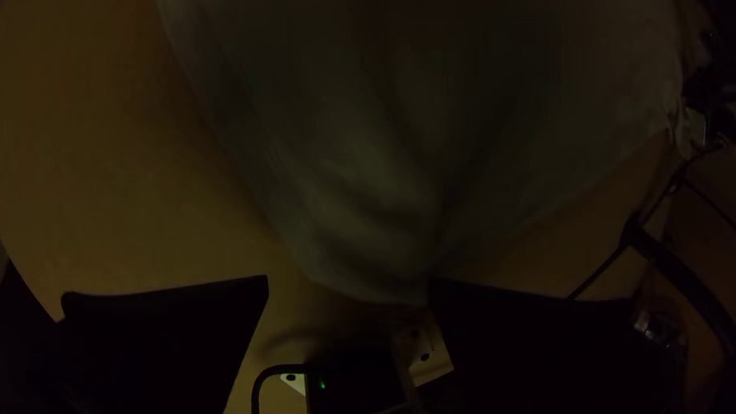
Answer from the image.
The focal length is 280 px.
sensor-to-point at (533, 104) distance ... 129mm.
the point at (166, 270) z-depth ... 120mm.
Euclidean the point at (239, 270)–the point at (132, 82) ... 110mm.
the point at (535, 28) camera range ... 111mm.
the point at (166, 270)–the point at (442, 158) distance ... 158mm.
